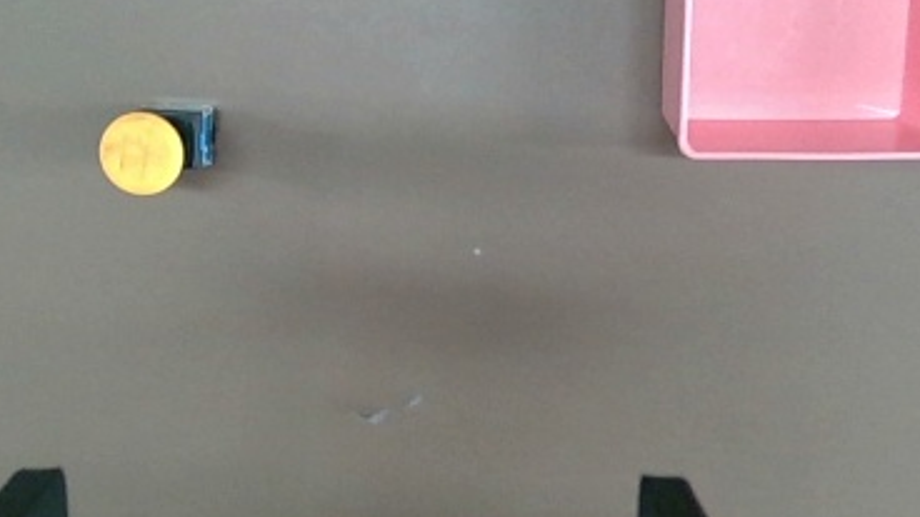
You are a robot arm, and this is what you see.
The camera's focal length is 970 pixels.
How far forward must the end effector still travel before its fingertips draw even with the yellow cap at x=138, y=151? 28.9 cm.
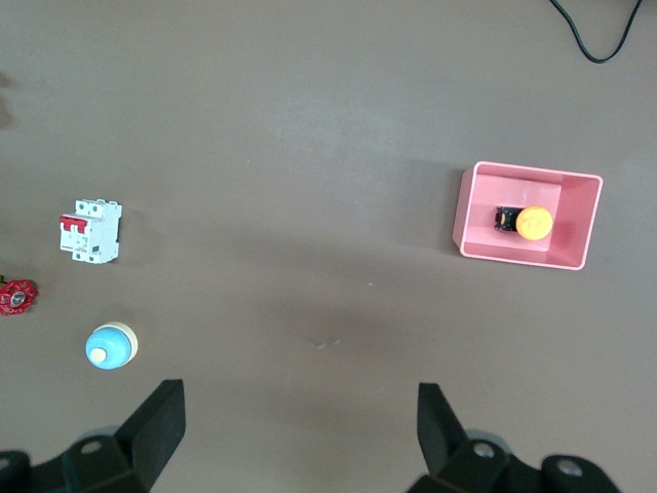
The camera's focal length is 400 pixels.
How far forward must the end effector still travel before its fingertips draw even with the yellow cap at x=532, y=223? 28.0 cm.
